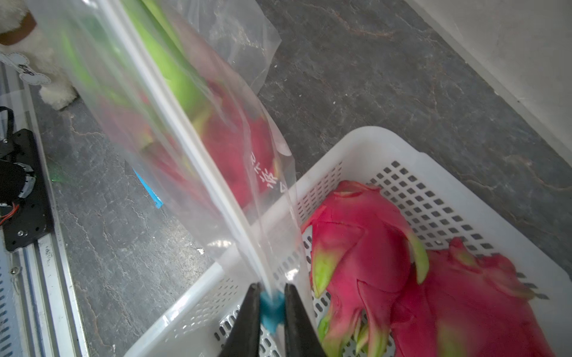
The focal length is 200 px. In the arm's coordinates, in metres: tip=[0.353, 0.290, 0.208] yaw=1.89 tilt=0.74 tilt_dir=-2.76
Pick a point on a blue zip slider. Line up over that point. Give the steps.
Blue zip slider: at (272, 309)
Spot straight below the gripper: (277, 292)
Error right in the image ≈ -0.001 m
Error up in the image ≈ -0.004 m
Image right, in the arm's axes = (cos(yaw), sin(yaw)) = (cos(1.89), sin(1.89)) = (-0.314, 0.949)
Image up, in the arm's axes = (-sin(yaw), cos(yaw)) = (-0.949, -0.314)
Move = error right × image right + error up × image up = -0.001 × (-0.314, 0.949) + (-0.004) × (-0.949, -0.314) = (0.004, 0.000) m
Target = tip + move = (0.353, 0.290) + (0.004, 0.000) = (0.357, 0.290) m
Distance to move = √(0.004² + 0.000²) = 0.004 m
Already lined up (within 0.02 m)? 0.004 < 0.02, so yes
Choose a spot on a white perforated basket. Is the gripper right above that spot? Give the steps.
White perforated basket: at (371, 132)
Spot straight below the gripper: (277, 292)
Error right in the image ≈ 0.092 m
Error up in the image ≈ 0.121 m
Image right, in the arm's axes = (cos(yaw), sin(yaw)) = (cos(1.89), sin(1.89)) = (-0.314, 0.949)
Image up, in the arm's axes = (-sin(yaw), cos(yaw)) = (-0.949, -0.314)
Move = error right × image right + error up × image up = 0.092 × (-0.314, 0.949) + 0.121 × (-0.949, -0.314) = (-0.144, 0.049) m
Target = tip + move = (0.353, 0.290) + (-0.144, 0.049) = (0.209, 0.339) m
Distance to move = √((-0.144)² + 0.049²) = 0.152 m
Lined up (within 0.02 m)? 0.152 ≥ 0.02, so no
